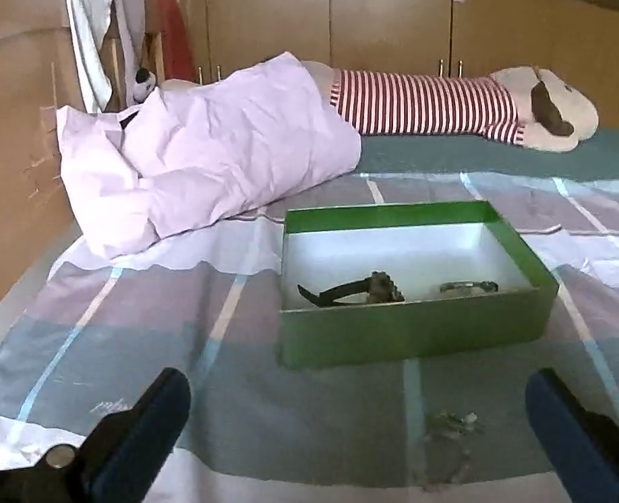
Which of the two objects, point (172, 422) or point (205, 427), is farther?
point (205, 427)

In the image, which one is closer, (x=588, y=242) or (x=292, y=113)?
(x=588, y=242)

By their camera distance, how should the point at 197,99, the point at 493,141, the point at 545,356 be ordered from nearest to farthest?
the point at 545,356 < the point at 197,99 < the point at 493,141

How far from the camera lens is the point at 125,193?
0.564 meters

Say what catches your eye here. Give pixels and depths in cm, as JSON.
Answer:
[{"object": "loose jewelry", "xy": [447, 449], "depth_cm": 29.7}, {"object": "green box", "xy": [410, 334], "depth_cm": 37.2}]

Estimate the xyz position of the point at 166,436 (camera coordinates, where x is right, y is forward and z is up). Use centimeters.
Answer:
(-3.8, 9.4, -4.7)

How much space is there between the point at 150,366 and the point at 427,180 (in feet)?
1.961

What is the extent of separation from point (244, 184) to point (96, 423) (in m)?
0.423

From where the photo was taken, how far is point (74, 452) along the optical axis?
0.070 m

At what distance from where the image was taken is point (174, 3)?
3.317ft

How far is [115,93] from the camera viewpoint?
79.0 cm

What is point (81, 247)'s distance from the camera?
602 millimetres

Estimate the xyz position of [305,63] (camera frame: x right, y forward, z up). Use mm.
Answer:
(-19, 1048, 509)

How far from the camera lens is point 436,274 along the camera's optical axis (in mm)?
504

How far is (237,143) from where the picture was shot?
25.91 inches

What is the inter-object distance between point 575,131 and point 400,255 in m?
0.788

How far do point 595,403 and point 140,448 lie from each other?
15.46 inches

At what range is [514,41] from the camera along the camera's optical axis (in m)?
1.117
